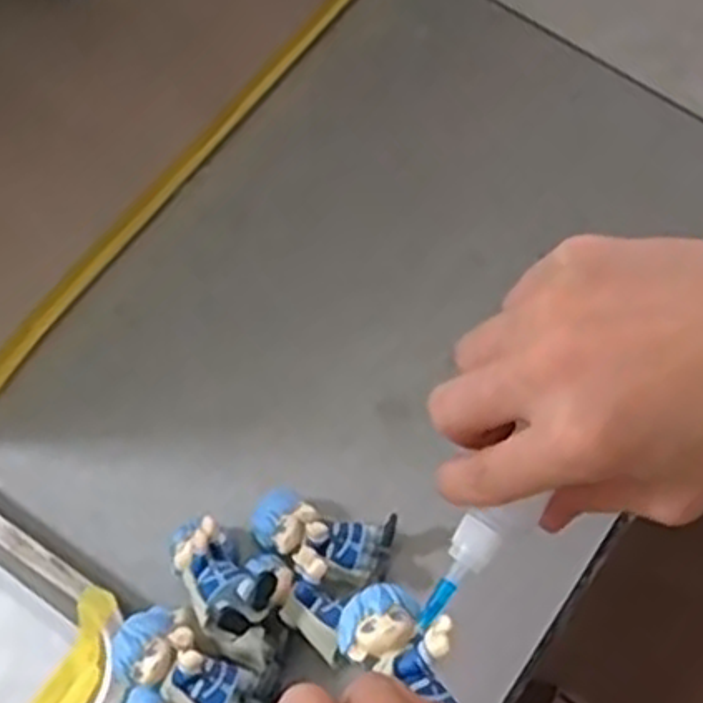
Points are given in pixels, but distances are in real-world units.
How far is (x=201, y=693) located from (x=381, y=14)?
0.365m

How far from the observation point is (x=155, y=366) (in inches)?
19.53

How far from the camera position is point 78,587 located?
0.443m

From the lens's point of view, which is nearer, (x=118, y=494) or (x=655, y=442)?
(x=655, y=442)

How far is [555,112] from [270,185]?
0.523 ft

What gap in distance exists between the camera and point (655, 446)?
273 millimetres

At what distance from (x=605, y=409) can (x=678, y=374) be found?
2.2 cm

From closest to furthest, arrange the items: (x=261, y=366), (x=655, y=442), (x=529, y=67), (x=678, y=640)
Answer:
(x=655, y=442), (x=261, y=366), (x=529, y=67), (x=678, y=640)

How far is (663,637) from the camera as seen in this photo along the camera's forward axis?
130.3 cm

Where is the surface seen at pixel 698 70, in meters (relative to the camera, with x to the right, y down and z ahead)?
(0.191, -0.154, 0.547)

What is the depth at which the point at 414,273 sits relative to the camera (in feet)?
1.685

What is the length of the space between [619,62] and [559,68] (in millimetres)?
34

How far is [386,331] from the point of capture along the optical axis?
504mm

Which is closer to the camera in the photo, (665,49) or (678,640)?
(665,49)

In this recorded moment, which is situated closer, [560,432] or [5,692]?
[560,432]

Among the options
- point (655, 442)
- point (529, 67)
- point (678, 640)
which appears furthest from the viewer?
point (678, 640)

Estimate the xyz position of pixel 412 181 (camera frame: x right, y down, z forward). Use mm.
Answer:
(32, -89, 530)

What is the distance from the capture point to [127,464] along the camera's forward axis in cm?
48.1

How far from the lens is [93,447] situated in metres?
0.483

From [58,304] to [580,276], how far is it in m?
0.297

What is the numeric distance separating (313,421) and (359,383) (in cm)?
3.0

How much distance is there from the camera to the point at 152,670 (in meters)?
0.398

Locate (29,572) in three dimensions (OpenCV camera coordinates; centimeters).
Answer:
(-13.9, 9.5, 45.0)
